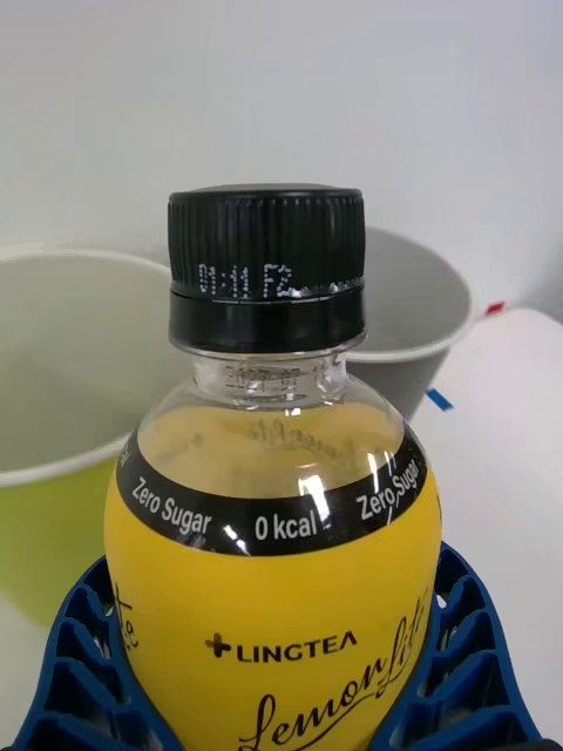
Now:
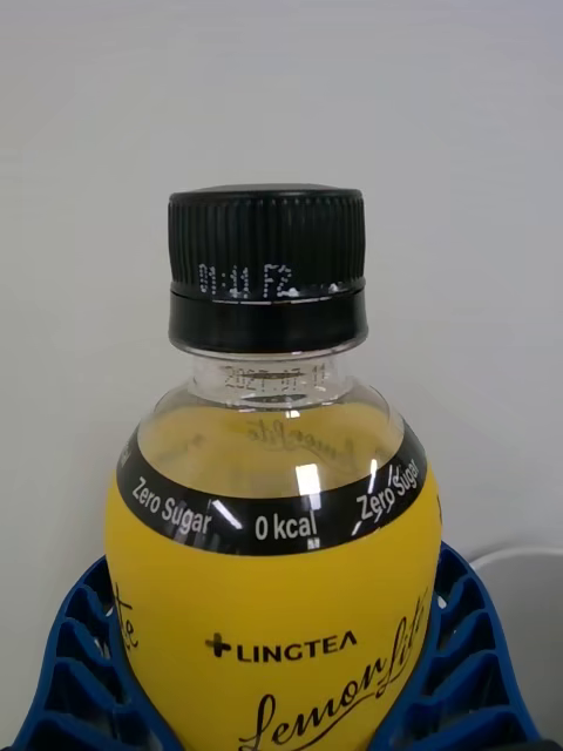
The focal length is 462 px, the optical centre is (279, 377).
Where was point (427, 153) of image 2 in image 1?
out of view
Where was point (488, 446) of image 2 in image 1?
[271, 116]
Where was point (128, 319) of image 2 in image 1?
out of view
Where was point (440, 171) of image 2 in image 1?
out of view
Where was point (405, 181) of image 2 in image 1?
out of view
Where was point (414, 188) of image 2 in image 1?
out of view
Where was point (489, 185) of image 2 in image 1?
out of view
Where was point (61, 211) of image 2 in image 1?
out of view
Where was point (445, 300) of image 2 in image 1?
out of view
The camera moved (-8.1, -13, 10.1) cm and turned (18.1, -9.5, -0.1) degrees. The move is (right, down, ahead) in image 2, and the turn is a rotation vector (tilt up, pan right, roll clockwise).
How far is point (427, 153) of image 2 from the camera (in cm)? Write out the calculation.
Same point in image 1: out of view, so can't triangulate
Depth ≈ 28.4 cm
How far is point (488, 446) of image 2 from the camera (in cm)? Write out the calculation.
Same point in image 1: (271, 116)
Lens distortion: small
With the camera's turn undone = (271, 116) rotated by (-18.1, 9.5, 0.1) degrees = (346, 283)
Parallax in y = 283 - 446 = -163 px
Pixels from centre = 283 - 377 = -94 px
Depth = (focal length × move down - pixels from centre × move ahead) / parallax = (462 × (-13) - (-94) × 10.1) / (-163) = (-6006 - (-949.4)) / (-163) = -5056.6 / (-163) = 31.0 cm
